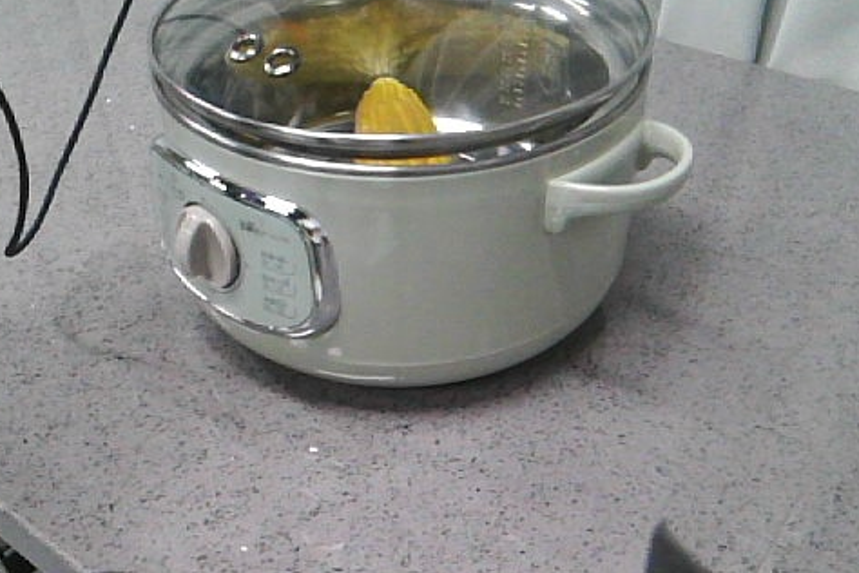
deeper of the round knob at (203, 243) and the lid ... The lid
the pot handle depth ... 36.6 cm
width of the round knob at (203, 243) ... 2.8 cm
